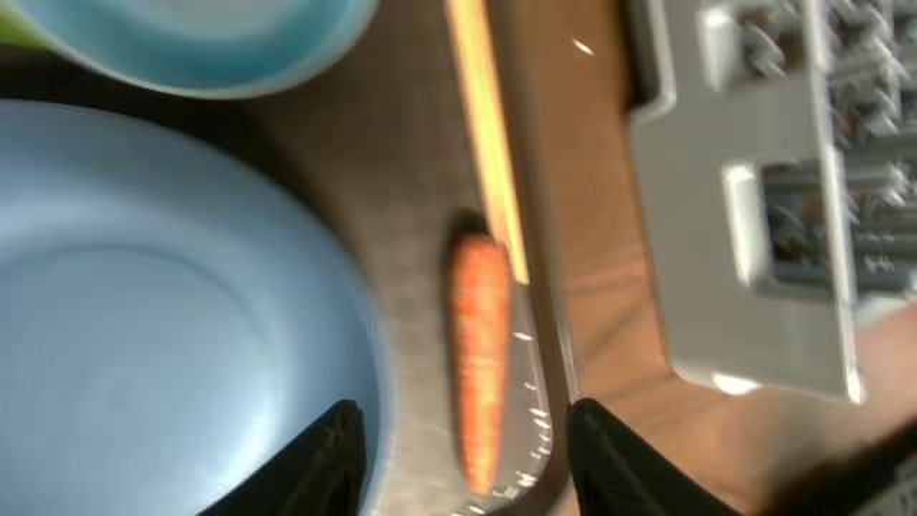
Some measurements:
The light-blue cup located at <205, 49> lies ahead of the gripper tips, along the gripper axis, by 12.2cm.
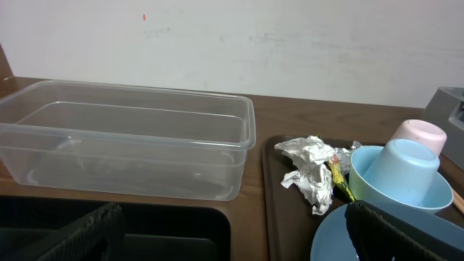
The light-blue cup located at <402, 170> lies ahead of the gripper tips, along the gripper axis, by 15.6cm.
